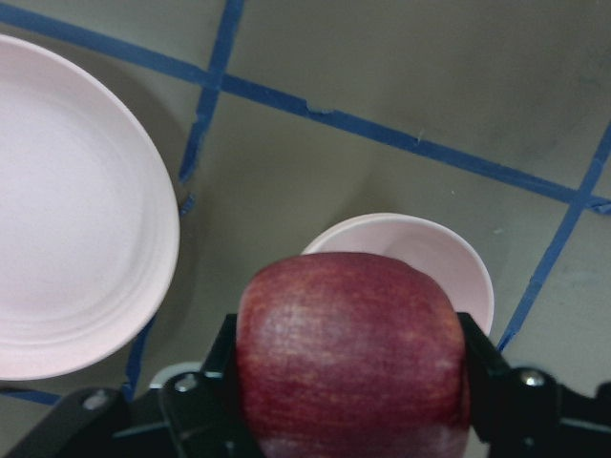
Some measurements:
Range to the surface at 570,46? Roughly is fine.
10 inches
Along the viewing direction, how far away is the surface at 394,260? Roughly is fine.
6 inches
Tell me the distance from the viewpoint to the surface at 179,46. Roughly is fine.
10 inches
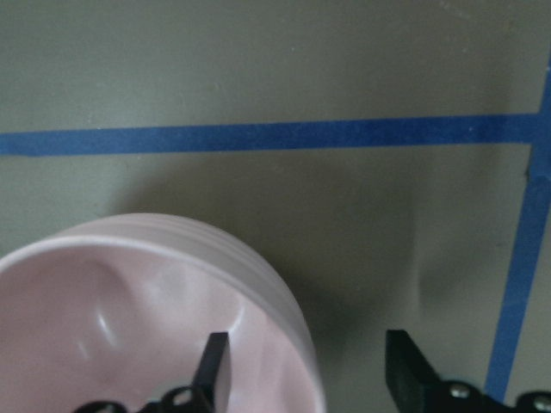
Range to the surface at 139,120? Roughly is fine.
6 inches
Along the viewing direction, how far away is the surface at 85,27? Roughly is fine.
5 inches
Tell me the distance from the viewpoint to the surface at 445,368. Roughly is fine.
7 inches
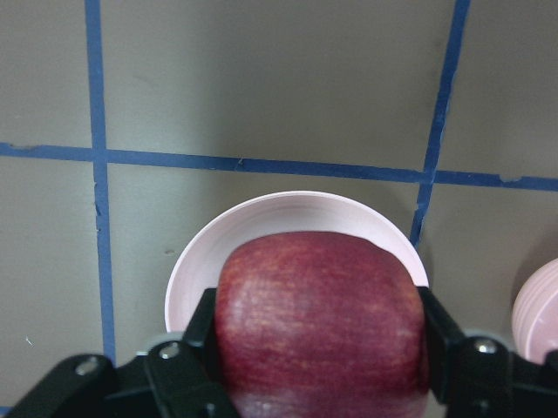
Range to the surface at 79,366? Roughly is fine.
4 inches
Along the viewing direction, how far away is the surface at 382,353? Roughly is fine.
5 inches
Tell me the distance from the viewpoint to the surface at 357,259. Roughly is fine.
5 inches
